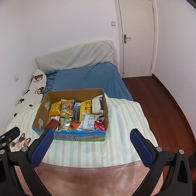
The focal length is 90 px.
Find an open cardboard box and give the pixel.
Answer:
(42, 111)

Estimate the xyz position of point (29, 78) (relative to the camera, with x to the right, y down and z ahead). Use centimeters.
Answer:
(-115.0, -34.0, 125.1)

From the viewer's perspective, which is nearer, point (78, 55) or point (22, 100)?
point (22, 100)

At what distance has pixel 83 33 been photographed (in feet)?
4.460

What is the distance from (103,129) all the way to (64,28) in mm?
1692

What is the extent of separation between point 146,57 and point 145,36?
1.861ft

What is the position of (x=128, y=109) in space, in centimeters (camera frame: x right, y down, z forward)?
(18.6, 6.8, 55.3)

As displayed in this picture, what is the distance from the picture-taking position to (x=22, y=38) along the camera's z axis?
3.123 ft

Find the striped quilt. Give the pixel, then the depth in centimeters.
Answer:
(92, 151), 39.6 centimeters

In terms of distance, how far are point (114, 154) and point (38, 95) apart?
122.3 centimetres

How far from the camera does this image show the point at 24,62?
3.641 feet

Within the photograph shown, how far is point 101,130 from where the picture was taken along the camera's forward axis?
0.382 meters

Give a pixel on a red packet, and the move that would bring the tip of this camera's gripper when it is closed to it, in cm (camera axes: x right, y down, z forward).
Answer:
(100, 126), offset (1.7, 8.3, 26.7)

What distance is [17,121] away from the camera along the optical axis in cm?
46.9

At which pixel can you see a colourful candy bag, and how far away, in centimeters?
(65, 123), 43.7 centimeters

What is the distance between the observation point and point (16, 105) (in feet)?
2.900

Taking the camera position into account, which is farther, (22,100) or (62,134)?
(22,100)

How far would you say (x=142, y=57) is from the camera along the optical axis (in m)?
1.927

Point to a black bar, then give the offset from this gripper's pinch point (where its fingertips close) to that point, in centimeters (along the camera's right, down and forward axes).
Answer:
[76, 111], offset (-10.4, 3.4, 35.5)

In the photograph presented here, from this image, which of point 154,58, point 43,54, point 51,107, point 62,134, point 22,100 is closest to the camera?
point 62,134

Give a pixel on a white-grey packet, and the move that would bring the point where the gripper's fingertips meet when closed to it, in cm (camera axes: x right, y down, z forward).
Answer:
(87, 122), offset (-3.8, 7.2, 28.9)

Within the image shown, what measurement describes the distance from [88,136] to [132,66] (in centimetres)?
212.9

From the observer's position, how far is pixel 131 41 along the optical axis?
1.594m
